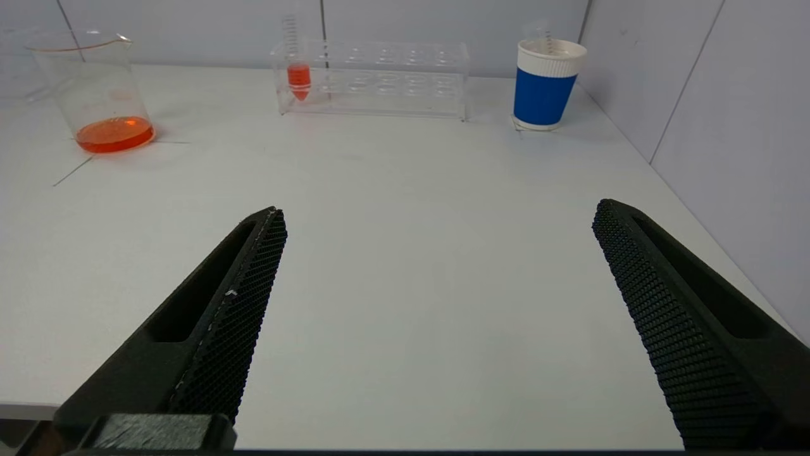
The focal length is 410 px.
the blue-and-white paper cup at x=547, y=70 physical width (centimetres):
6.3
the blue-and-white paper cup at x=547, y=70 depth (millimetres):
452
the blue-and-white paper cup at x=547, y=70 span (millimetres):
110
